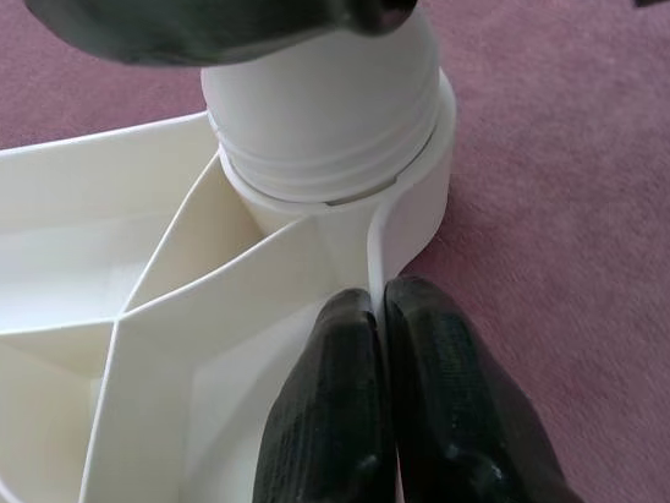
1. For the log: distance between the spot at pixel (651, 486) and the spot at pixel (537, 127)? (Unit: centimetres) Use a full sentence.
The direct distance between the spot at pixel (651, 486) and the spot at pixel (537, 127) works out to 10.5 centimeters.
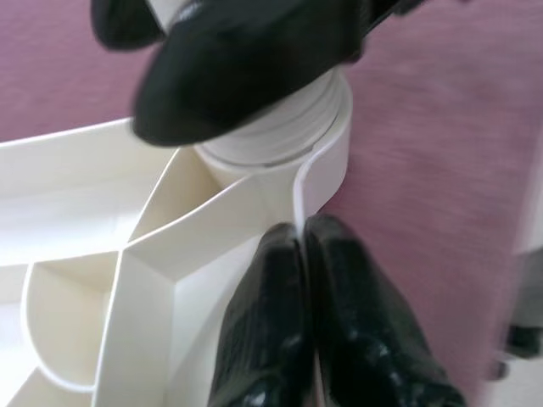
2. For the log: distance between the corner socket located at (280, 140) and the spot at pixel (189, 155)? (Unit: centimetres) Use a full sentence.
The direct distance between the corner socket located at (280, 140) and the spot at pixel (189, 155) works out to 5.1 centimeters.
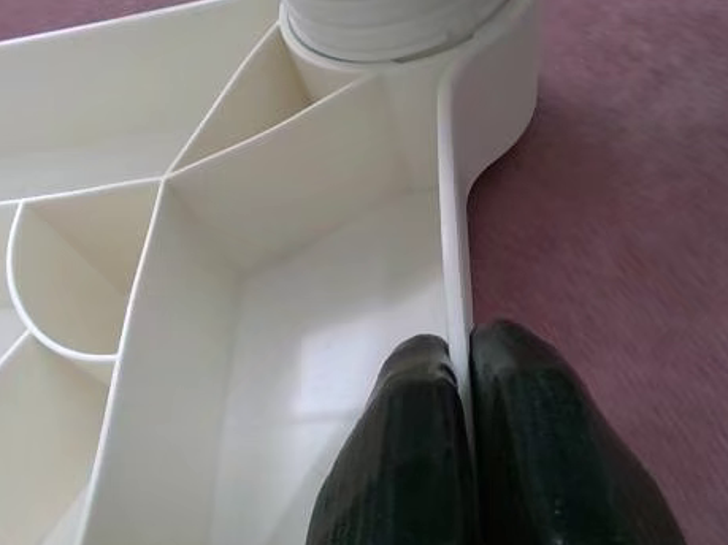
3. For the log: distance between the leg socket located at (405, 13) and the spot at pixel (444, 401)? (Unit: centimetres) Use a full sentence.
The direct distance between the leg socket located at (405, 13) and the spot at pixel (444, 401) works out to 8.6 centimeters.
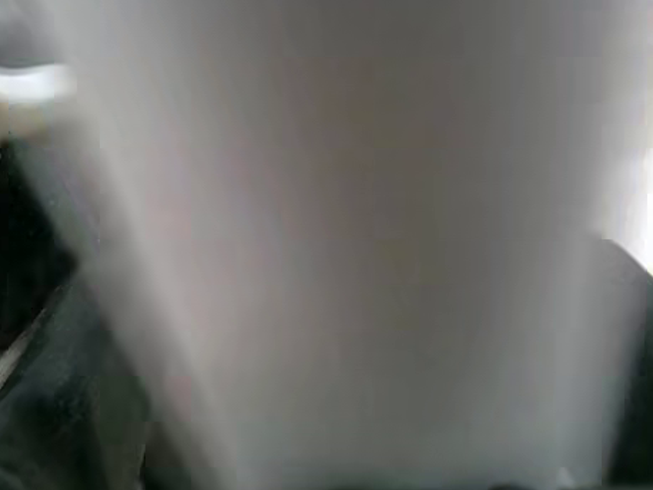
4. For the log: distance between the spot at pixel (287, 306) and the leg located at (324, 160)? (Unit: centimetres) Use a full sentence.
The direct distance between the spot at pixel (287, 306) and the leg located at (324, 160) works out to 2.4 centimeters.
